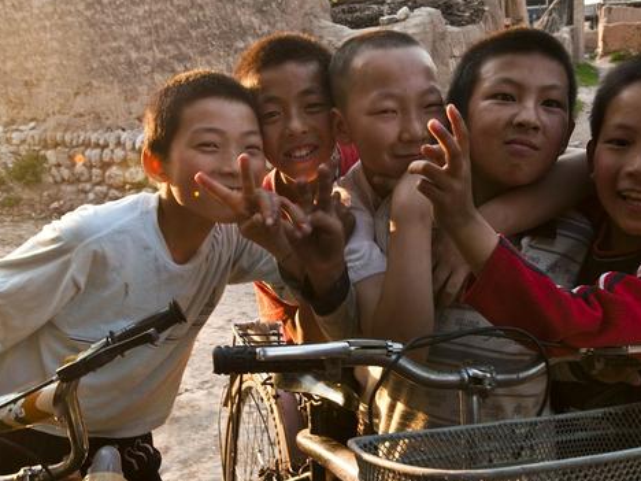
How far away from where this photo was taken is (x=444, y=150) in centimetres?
124

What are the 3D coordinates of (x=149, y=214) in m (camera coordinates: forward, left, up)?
(2.06, 0.45, 0.07)

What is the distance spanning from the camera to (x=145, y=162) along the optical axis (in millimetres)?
2017

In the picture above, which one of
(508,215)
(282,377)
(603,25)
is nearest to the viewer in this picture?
(508,215)

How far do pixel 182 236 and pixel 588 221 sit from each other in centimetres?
103

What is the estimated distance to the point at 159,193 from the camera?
83.0 inches

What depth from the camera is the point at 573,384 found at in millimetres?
1587

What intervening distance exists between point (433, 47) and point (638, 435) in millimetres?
7519

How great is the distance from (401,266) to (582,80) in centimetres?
1916

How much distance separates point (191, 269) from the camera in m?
2.05

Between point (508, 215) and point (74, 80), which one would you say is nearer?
point (508, 215)

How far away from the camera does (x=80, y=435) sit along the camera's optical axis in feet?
5.16

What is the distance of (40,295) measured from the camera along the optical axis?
192 centimetres

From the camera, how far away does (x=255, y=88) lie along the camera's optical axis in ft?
7.00

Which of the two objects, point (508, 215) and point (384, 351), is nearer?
point (384, 351)

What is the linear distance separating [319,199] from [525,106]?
18.7 inches

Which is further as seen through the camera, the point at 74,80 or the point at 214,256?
the point at 74,80

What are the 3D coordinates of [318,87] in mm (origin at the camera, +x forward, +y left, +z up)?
(2089, 5, 415)

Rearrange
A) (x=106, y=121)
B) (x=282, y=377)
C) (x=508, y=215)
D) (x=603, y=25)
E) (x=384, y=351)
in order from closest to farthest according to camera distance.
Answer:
1. (x=384, y=351)
2. (x=508, y=215)
3. (x=282, y=377)
4. (x=106, y=121)
5. (x=603, y=25)

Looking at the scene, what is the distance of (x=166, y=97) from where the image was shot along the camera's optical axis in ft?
6.40

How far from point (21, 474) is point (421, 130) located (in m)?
1.17

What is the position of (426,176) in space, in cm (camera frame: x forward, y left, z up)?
(127, -18, 11)

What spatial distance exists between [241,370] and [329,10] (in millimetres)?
8408
